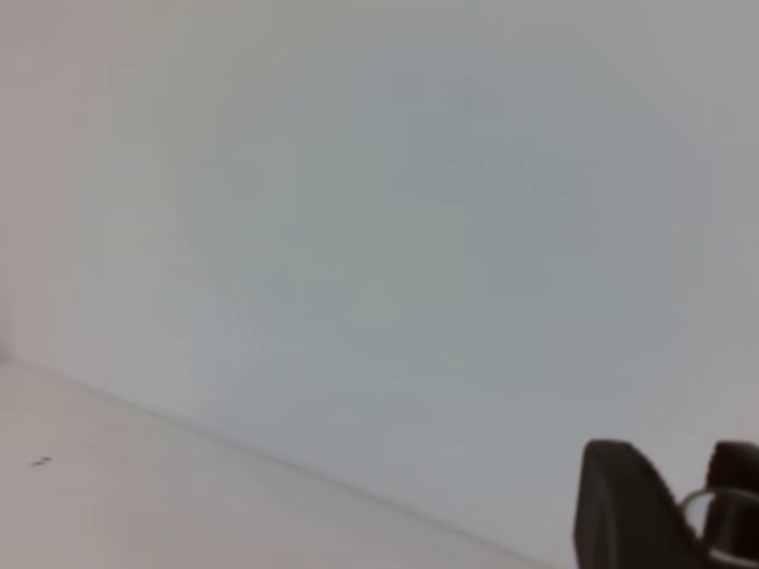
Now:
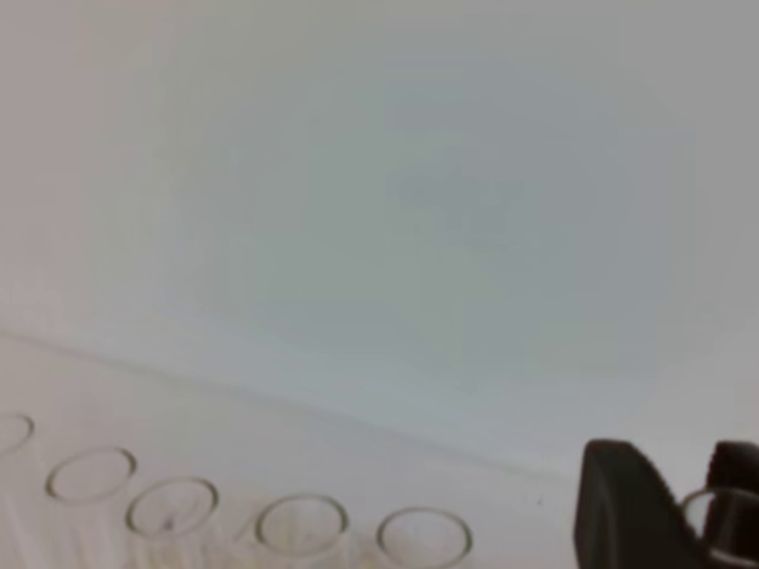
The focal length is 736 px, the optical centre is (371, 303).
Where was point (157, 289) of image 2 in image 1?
[239, 373]
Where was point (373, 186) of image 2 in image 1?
[433, 306]
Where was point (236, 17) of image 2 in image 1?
[310, 151]
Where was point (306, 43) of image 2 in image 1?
[373, 178]
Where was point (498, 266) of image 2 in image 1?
[551, 390]
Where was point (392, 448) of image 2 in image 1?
[450, 543]
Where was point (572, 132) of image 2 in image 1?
[622, 279]
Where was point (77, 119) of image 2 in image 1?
[171, 224]
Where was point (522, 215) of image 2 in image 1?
[574, 347]
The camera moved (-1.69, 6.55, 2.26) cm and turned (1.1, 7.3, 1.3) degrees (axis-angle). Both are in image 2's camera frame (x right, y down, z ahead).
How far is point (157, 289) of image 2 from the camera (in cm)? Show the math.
Same point in image 1: (239, 373)
Lens distortion: small
With the camera's turn undone = (239, 373) rotated by (-1.1, -7.3, -1.3) degrees = (141, 394)
Parallax in y = 394 - 289 = 105 px
Pixels from centre = 394 - 303 = 91 px
Depth = (focal length · move down - pixels from centre · move ahead) / parallax = (736 · 6.55 - 91 · 2.26) / 105 = (4820.8 - 205.66) / 105 = 4615.14 / 105 = 44.0 cm
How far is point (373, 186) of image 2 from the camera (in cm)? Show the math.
Same point in image 1: (433, 306)
Lens distortion: small
With the camera's turn undone = (433, 306) rotated by (-1.1, -7.3, -1.3) degrees = (339, 320)
Parallax in y = 320 - 186 = 134 px
Pixels from centre = 320 - 303 = 17 px
Depth = (focal length · move down - pixels from centre · move ahead) / parallax = (736 · 6.55 - 17 · 2.26) / 134 = (4820.8 - 38.42) / 134 = 4782.38 / 134 = 35.7 cm
